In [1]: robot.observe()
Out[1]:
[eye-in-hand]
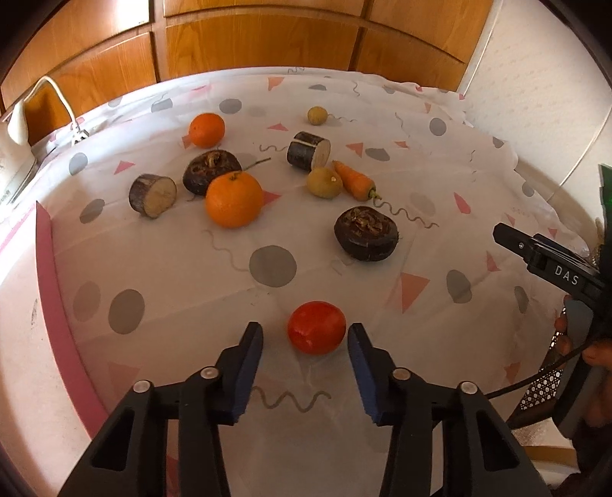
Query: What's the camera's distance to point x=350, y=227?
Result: 15.2 centimetres from the camera.
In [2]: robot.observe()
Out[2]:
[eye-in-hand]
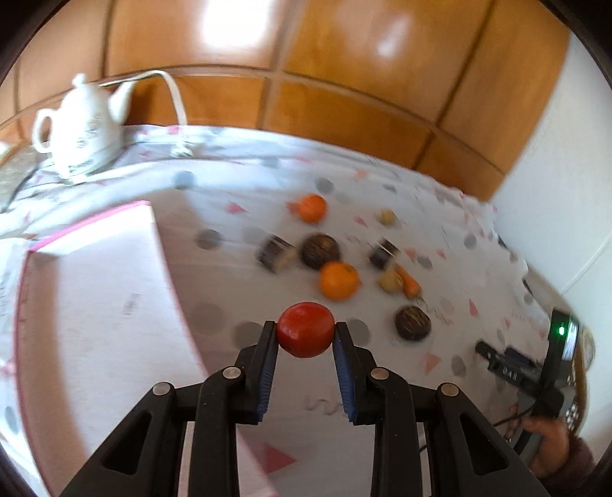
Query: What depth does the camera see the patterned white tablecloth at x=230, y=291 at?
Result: 21.4 centimetres from the camera.
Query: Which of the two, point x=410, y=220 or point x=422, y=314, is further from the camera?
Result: Point x=410, y=220 is the farther one.
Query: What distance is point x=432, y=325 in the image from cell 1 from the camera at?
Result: Somewhere near 14.1 centimetres.
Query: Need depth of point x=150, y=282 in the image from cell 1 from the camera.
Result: I'd say 12.9 centimetres.
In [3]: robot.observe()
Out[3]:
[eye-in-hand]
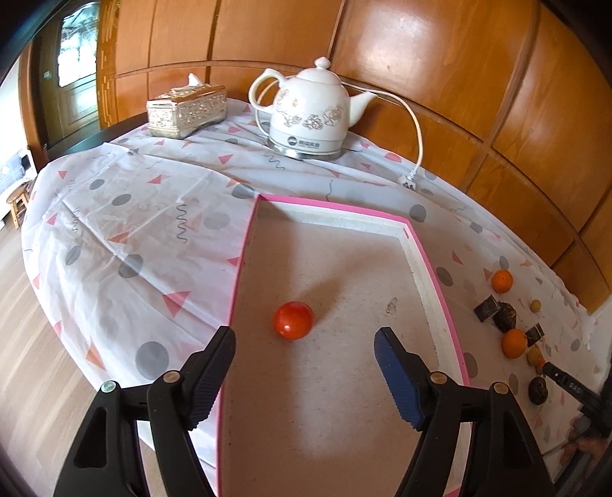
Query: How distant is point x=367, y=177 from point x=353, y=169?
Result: Straight line: 2.8 centimetres.
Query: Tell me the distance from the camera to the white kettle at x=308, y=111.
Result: Maybe 32.8 centimetres.
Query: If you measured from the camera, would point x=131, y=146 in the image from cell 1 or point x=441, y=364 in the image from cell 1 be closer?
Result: Point x=441, y=364 in the image from cell 1 sits closer.
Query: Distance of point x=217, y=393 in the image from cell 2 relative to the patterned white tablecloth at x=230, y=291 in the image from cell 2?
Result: ~15.9 centimetres
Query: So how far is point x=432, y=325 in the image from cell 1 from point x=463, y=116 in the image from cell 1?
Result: About 55.6 centimetres apart.
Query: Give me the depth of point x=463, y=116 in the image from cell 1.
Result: It's about 38.1 centimetres away.
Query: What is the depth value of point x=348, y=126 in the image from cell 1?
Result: Point x=348, y=126 in the image from cell 1 sits about 27.1 centimetres away.
